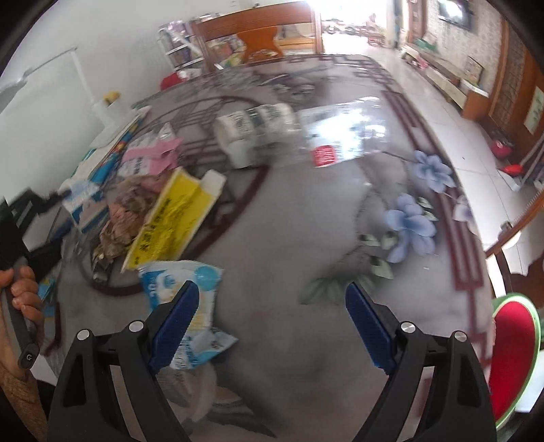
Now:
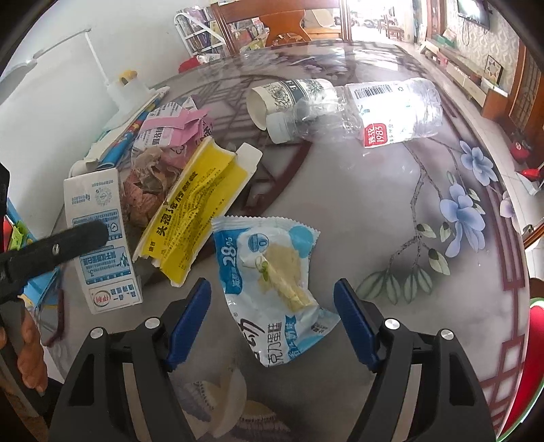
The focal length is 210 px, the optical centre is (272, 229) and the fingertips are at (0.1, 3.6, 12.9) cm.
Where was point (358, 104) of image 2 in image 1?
[308, 129]
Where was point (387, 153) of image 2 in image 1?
[337, 171]
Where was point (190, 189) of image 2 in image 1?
[166, 213]
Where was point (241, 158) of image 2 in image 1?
[207, 184]
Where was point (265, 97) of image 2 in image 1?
[228, 127]
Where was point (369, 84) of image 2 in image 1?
[321, 108]
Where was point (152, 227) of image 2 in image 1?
[136, 245]
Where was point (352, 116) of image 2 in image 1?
[305, 139]
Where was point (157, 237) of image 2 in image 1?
[141, 253]
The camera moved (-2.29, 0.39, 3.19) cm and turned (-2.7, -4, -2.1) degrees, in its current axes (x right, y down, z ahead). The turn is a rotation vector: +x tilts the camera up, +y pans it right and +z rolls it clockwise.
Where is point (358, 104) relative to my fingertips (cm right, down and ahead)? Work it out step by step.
Match in image 1: (308, 129)
Lens distortion: too large to triangulate
Estimated depth ~ 13.9 cm
Right of the camera ~ 7.1 cm
Down from the camera ~ -10.3 cm
From the fingertips = (right, down, depth) - fingertips = (7.1, -10.3, 13.9) - (0.1, 3.6, 12.9) = (7.0, -13.9, 1.0) cm
Would the fingertips close on that exact spot? no
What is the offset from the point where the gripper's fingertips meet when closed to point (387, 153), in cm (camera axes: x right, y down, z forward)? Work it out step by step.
Match in image 1: (337, 171)
Lens distortion: too large to triangulate
Estimated depth ~ 16.6 cm
Right of the camera ~ 10.8 cm
Down from the camera ~ -7.1 cm
From the fingertips = (right, down, depth) - fingertips = (10.8, -7.1, 16.6) - (0.1, 3.6, 12.9) = (10.7, -10.7, 3.7) cm
Would the fingertips close on that exact spot? no
